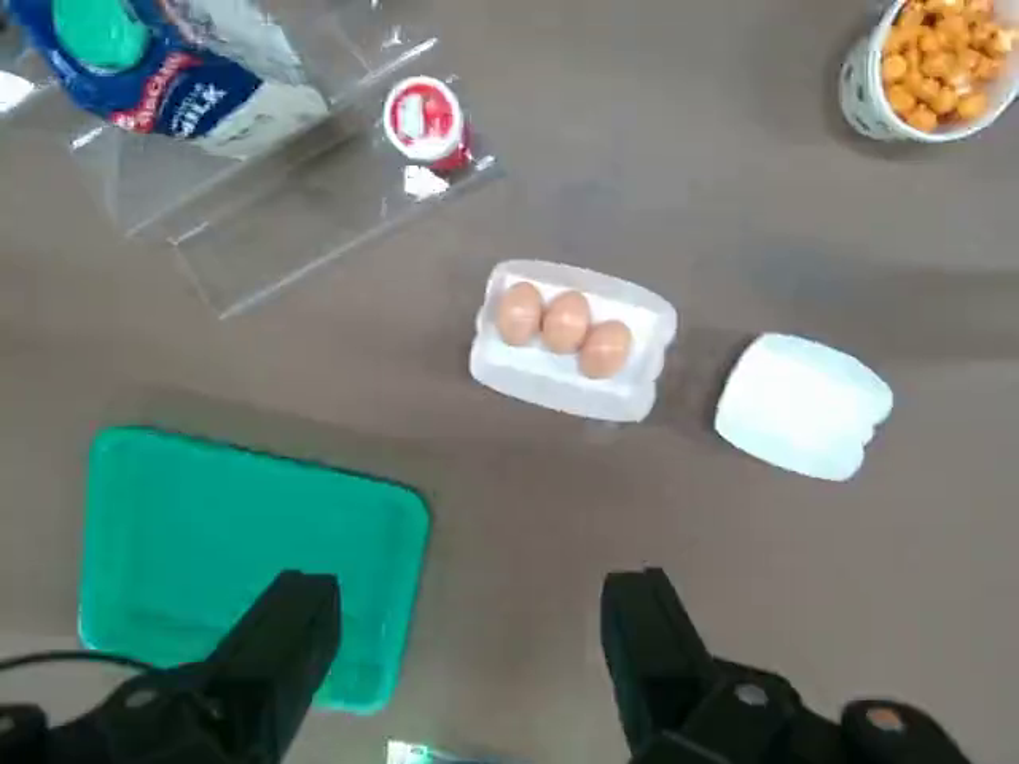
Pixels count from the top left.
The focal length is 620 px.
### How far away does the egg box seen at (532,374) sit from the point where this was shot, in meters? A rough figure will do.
It's 0.57 meters away.

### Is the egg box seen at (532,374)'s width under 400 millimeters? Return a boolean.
true

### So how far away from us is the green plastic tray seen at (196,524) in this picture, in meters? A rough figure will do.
0.63 meters.

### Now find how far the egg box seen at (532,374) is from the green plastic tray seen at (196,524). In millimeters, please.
382 millimeters or so.

